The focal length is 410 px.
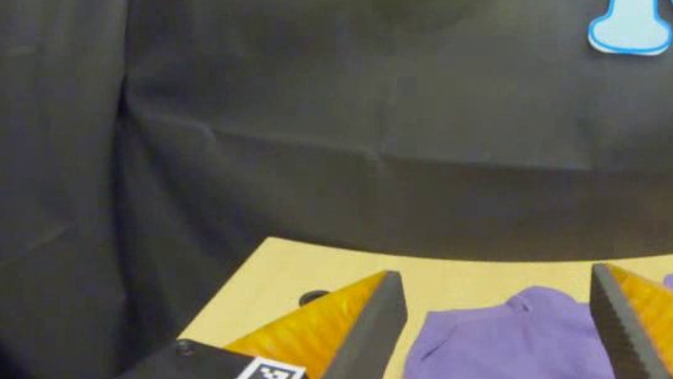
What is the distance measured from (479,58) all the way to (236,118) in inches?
15.85

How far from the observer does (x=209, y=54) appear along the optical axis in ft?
2.020

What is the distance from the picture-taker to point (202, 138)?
697 millimetres

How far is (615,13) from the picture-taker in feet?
1.159

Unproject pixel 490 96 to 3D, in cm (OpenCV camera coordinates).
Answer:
(20.0, -13.9, 48.4)

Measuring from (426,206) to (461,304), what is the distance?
0.176 meters

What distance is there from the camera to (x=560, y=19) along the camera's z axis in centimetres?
39.9

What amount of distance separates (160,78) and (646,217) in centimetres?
86.6

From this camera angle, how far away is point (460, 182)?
562 mm

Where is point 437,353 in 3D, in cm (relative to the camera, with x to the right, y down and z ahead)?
(9.7, 22.6, 44.0)

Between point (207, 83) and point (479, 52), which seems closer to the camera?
point (479, 52)

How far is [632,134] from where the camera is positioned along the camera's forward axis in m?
0.430

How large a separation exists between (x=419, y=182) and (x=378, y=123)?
115 mm

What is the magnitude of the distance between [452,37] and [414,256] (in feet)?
1.304

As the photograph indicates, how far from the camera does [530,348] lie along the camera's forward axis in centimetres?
40.9

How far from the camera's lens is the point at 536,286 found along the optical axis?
1.687 feet

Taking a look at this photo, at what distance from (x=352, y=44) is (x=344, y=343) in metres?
0.491

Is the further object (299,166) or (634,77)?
(299,166)

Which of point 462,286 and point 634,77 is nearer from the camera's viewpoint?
point 634,77

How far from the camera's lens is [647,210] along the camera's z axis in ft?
1.563

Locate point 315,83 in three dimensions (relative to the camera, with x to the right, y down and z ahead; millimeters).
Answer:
(-35, -169, 569)
